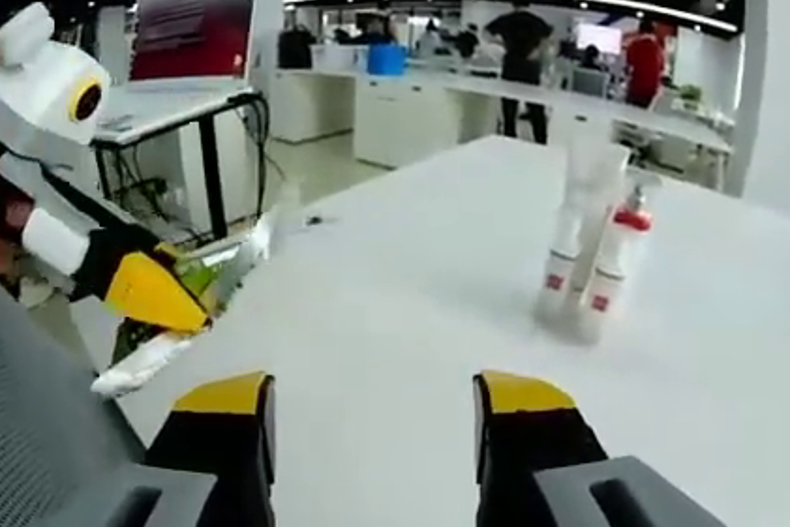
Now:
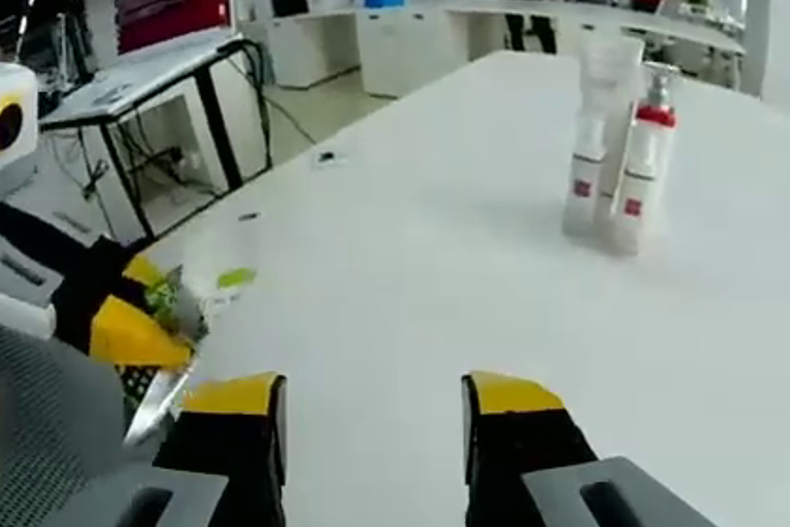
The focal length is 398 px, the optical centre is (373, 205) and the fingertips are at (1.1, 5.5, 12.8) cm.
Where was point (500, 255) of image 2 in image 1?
[470, 335]
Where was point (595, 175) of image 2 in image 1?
[568, 271]
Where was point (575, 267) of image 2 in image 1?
[542, 350]
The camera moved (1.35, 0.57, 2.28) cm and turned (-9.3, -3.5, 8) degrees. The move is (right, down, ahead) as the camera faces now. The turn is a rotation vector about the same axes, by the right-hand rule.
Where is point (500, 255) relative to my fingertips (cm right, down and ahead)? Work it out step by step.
Same point in image 1: (470, 335)
Lens distortion: small
Corrected for the turn = (470, 335) rotated by (9.3, 3.5, -8) degrees = (505, 252)
Disparity in x = 505 - 500 = 5 px, too small to triangulate
Depth ≈ 34.2 cm
Right of the camera ≈ 11.4 cm
Down from the camera ≈ 4.5 cm
Offset = (right, down, depth) - fingertips = (11.4, 4.5, 34.2) - (1.1, 5.5, 12.8) = (10.3, -1.0, 21.4) cm
Between the fingers? no
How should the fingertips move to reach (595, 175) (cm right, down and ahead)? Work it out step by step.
Same point in image 1: (568, 271)
Lens distortion: too large to triangulate
Depth ≈ 30.7 cm
Right of the camera ≈ 19.4 cm
Down from the camera ≈ -2.6 cm
Offset = (right, down, depth) - fingertips = (19.4, -2.6, 30.7) - (1.1, 5.5, 12.8) = (18.3, -8.1, 17.9) cm
Between the fingers? no
